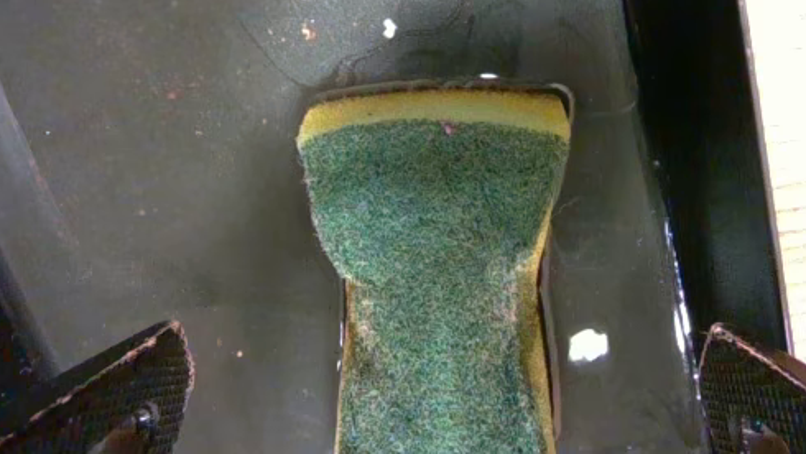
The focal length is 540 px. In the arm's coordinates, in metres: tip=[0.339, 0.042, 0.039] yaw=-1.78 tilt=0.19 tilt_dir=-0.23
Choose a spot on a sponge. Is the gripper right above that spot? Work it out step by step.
Sponge: pixel (440, 257)
Where the gripper would land: (441, 317)
Offset right in the picture ≈ -0.001 m
Offset up in the picture ≈ 0.012 m
Picture right, in the arm's axes = (cos(yaw), sin(yaw)) = (cos(-1.78), sin(-1.78)) = (-0.208, -0.978)
Picture up, in the arm's axes = (-sin(yaw), cos(yaw)) = (0.978, -0.208)
Move = offset right × picture right + offset up × picture up = -0.001 × (-0.208, -0.978) + 0.012 × (0.978, -0.208) = (0.012, -0.002) m
Target = tip + move = (0.339, 0.042) + (0.012, -0.002) = (0.351, 0.040) m
Distance to move = √(0.012² + (-0.002)²) = 0.012 m
Lined up (within 0.02 m)? 0.012 < 0.02, so yes
